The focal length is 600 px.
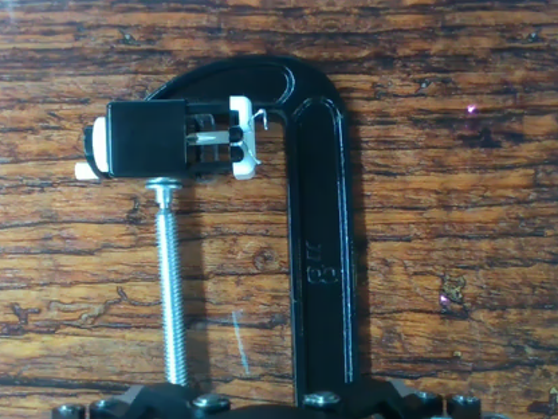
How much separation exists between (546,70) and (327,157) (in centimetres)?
16.8

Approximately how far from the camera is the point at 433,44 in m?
0.43

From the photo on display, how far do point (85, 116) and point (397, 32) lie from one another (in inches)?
8.89

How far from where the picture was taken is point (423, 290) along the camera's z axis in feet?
1.40

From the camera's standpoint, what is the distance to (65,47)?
422 millimetres

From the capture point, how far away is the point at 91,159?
0.36 metres

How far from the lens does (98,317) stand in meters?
0.42

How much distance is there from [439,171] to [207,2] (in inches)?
7.91

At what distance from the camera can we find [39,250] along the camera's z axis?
0.42 metres

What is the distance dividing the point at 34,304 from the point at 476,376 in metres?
0.31

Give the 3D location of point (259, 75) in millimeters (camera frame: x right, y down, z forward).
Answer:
(-13, -91, 413)

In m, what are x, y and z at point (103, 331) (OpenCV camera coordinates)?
(-0.121, 0.084, 0.420)

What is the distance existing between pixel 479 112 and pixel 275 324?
0.21 m

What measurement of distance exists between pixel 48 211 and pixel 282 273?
0.17 meters

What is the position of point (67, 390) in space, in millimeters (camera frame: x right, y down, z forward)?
(-146, 125, 419)

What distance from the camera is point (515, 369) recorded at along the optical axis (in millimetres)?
426

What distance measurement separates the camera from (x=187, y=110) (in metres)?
0.35

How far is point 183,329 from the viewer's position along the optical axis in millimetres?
407
